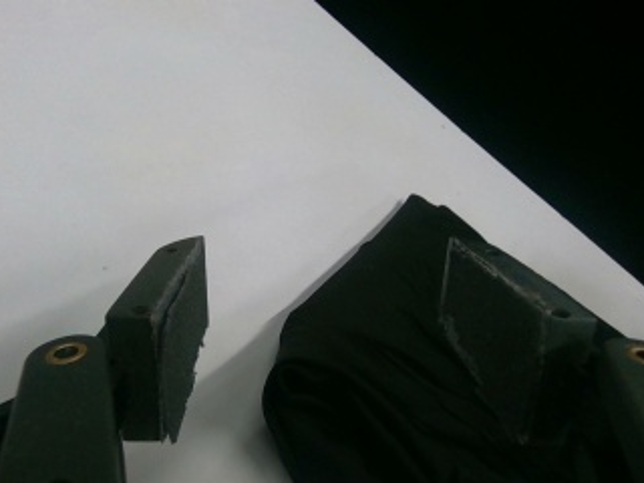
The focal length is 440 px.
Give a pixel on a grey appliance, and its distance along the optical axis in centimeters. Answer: This photo doesn't show any grey appliance.
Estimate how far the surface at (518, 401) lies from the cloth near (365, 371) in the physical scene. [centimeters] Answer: Roughly 10.3 centimetres.
